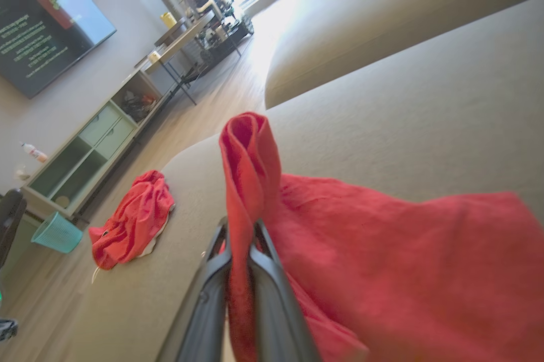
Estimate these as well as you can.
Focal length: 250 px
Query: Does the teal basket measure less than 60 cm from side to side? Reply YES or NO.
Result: YES
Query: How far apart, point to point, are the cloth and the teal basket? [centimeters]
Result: My estimate is 200.2 cm.
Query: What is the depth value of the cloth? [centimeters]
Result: The camera is 15.0 cm from the cloth.
